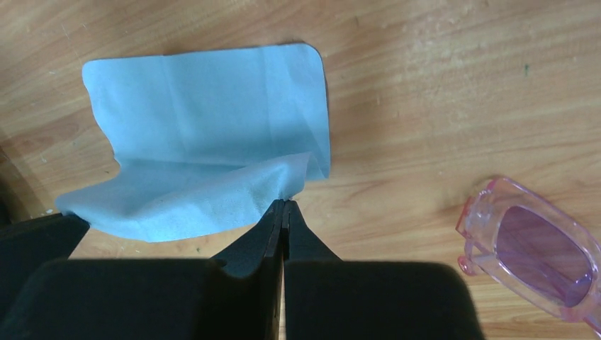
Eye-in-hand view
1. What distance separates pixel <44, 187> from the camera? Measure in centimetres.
23.0 centimetres.
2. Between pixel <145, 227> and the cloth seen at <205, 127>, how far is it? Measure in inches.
2.4 inches.
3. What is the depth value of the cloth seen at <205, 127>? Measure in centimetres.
16.8 centimetres.
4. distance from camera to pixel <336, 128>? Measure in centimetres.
15.0 centimetres.
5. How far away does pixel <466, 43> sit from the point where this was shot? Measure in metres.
0.120 metres.
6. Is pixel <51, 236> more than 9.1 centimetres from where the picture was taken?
Yep.
